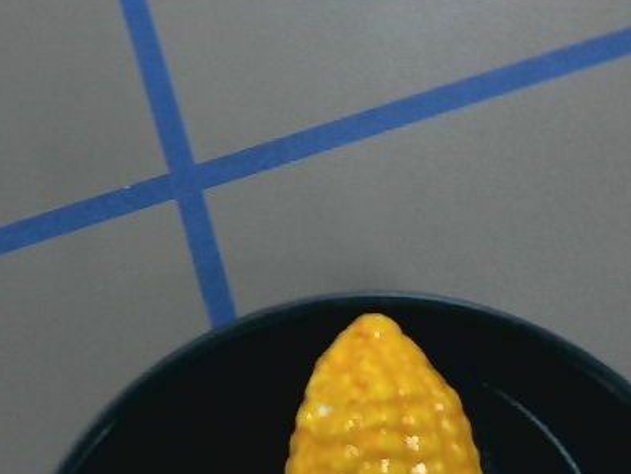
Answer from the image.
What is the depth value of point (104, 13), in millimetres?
From where the picture was taken, point (104, 13) is about 287mm away.
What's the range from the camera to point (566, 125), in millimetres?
Point (566, 125) is at a depth of 265mm.
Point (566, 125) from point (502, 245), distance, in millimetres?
The 3D distance between point (566, 125) and point (502, 245) comes to 49mm.
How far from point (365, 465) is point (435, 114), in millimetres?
The distance of point (435, 114) from point (365, 465) is about 153mm.
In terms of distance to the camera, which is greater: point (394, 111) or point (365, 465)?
Between point (394, 111) and point (365, 465), the greater distance from the camera belongs to point (394, 111).
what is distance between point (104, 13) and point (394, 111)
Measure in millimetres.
The distance of point (104, 13) from point (394, 111) is about 117mm.
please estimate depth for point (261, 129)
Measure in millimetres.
From where the picture was taken, point (261, 129) is about 274mm away.
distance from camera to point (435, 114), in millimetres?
Looking through the camera, point (435, 114) is about 270mm away.
